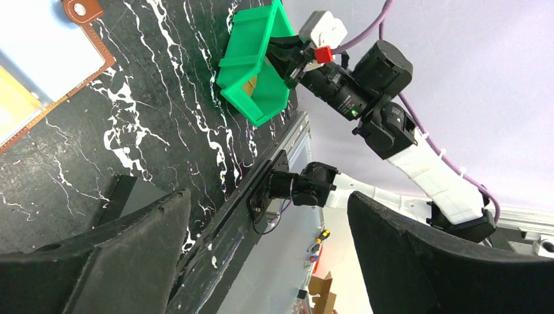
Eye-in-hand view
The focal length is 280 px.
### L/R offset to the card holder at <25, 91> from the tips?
From here, 191 mm left.

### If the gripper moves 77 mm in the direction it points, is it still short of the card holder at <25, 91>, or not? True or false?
True

